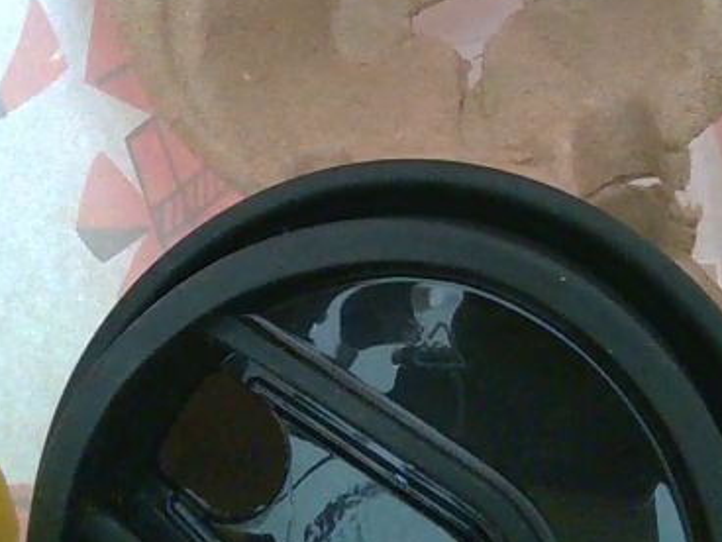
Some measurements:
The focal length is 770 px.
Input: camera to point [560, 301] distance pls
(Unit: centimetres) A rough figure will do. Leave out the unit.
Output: 7
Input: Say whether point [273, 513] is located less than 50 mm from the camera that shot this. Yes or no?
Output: No.
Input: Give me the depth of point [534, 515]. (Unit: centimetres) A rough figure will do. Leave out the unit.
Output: 7
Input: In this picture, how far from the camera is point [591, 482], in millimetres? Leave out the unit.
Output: 74
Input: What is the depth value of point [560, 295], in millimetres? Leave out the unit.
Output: 71
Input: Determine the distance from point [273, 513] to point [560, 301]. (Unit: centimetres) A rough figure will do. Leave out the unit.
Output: 4
